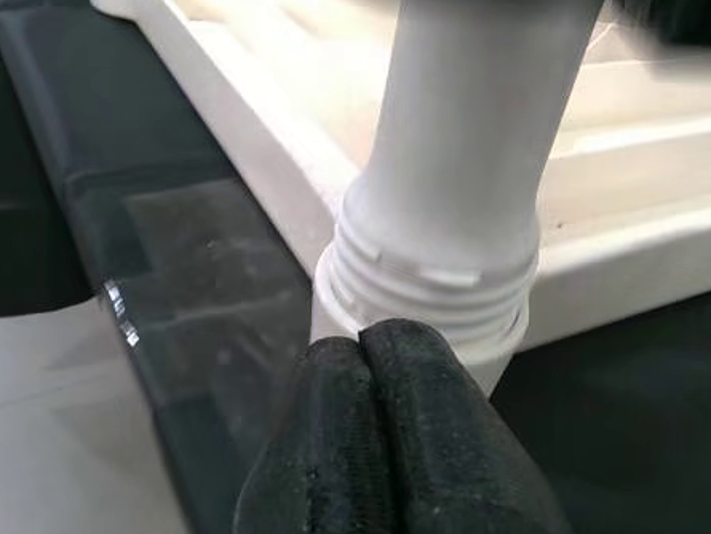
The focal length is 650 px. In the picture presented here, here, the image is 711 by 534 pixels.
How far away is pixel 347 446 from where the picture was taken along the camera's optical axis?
0.219 ft

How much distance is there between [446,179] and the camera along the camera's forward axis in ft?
0.426

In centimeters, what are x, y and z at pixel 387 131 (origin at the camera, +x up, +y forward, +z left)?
(2.8, 13.4, -0.6)

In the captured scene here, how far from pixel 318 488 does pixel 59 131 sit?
267mm

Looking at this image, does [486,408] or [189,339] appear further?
[189,339]

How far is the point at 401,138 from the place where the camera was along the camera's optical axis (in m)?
0.131

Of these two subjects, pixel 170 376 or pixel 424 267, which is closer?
pixel 424 267

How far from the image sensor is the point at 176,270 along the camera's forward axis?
235mm

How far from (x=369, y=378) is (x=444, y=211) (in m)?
0.063

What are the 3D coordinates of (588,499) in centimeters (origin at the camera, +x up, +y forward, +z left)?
(-6.7, 18.5, -6.7)

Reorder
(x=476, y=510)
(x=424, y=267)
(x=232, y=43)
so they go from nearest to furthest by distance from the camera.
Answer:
(x=476, y=510) < (x=424, y=267) < (x=232, y=43)

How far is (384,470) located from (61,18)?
380 millimetres

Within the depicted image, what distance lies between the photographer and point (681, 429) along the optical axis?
21.3 centimetres

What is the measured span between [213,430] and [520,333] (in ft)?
0.300

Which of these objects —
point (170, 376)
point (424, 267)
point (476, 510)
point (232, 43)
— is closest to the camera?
point (476, 510)

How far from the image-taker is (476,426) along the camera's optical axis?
6.8 cm

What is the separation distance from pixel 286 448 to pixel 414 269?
7.5 cm

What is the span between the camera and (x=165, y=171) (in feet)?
0.910

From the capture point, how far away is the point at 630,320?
0.246 m

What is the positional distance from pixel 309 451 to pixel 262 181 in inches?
8.04

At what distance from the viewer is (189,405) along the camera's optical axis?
0.191m

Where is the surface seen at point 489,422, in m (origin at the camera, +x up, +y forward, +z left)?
(-0.017, 0.070, -0.014)

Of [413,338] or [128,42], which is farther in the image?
[128,42]
